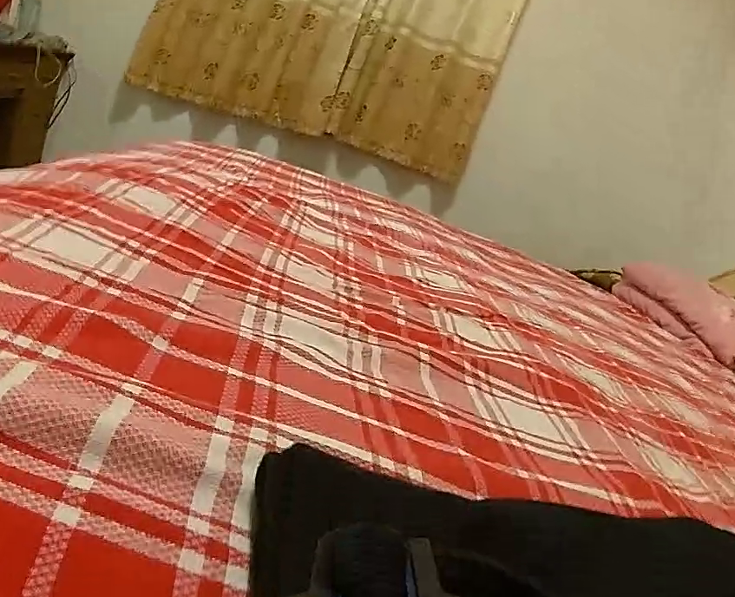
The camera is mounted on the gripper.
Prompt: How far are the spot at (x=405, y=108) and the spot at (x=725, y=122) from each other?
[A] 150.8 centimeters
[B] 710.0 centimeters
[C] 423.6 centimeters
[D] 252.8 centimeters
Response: A

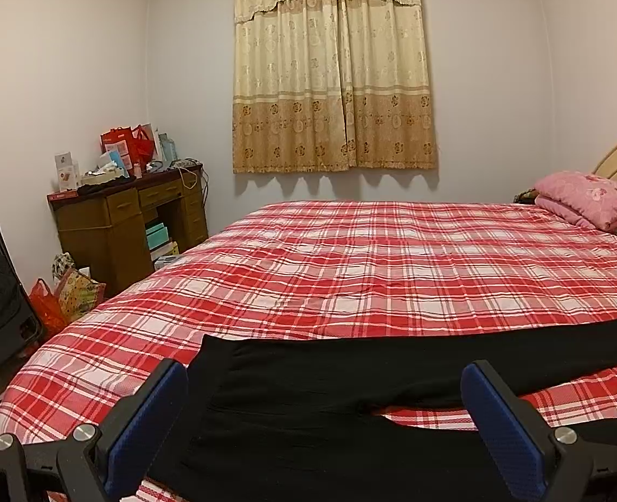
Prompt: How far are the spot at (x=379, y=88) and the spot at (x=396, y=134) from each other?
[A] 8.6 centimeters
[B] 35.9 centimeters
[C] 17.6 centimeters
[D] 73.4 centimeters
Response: B

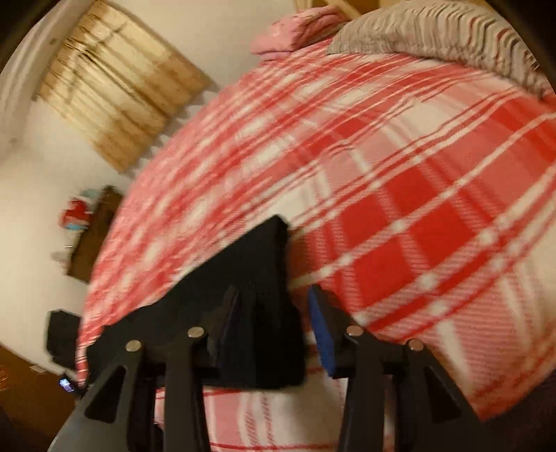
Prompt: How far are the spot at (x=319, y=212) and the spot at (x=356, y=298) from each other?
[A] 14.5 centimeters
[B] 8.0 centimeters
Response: B

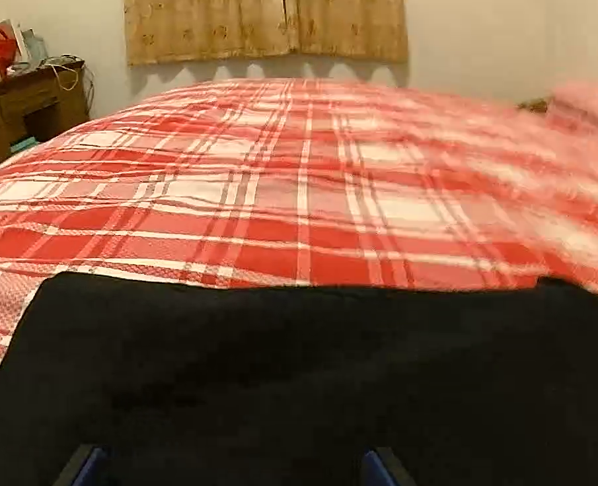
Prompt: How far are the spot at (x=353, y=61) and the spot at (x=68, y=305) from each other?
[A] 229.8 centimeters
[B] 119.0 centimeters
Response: A

